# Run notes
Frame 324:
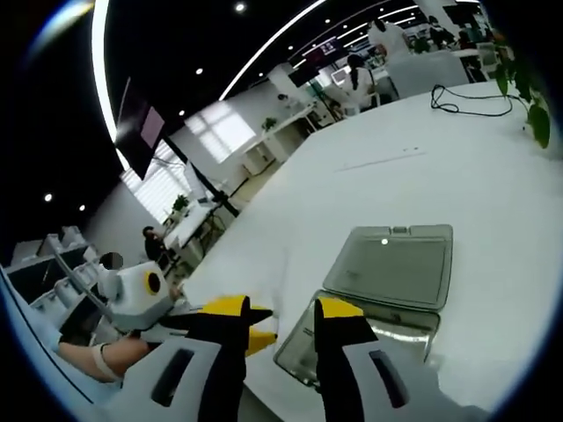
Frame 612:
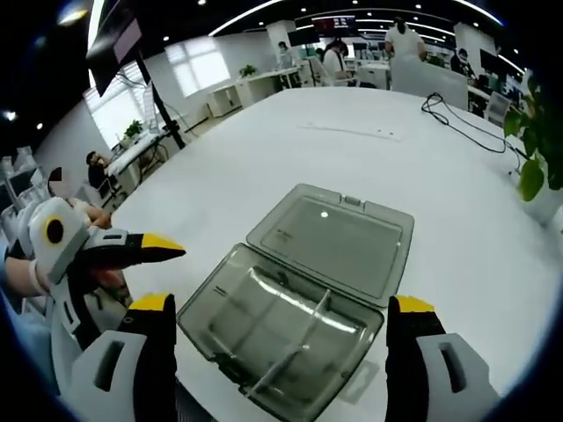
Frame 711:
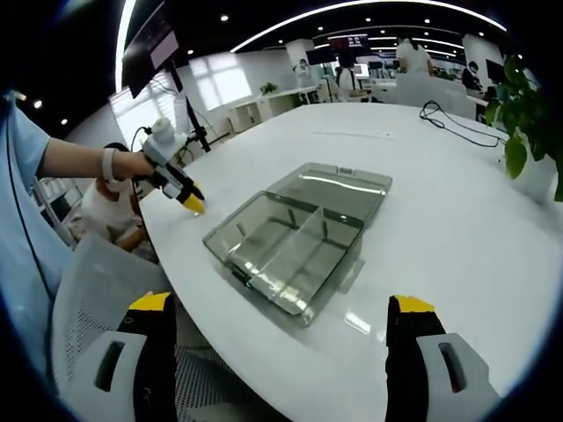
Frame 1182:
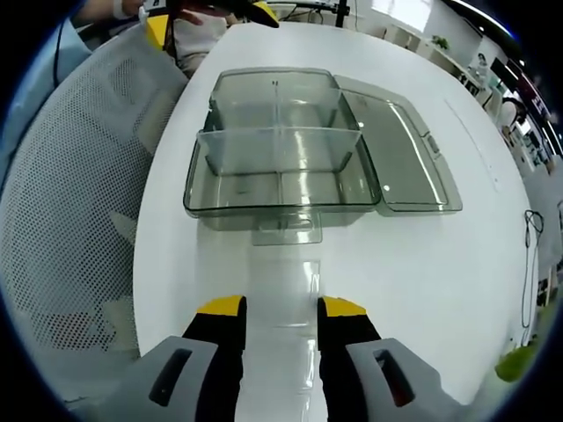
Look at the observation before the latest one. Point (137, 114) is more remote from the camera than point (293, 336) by 2703 mm.
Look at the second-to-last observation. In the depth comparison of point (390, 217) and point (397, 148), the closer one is point (390, 217).
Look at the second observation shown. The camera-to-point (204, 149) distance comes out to 550 mm.
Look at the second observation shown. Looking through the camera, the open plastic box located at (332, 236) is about 196 mm away.
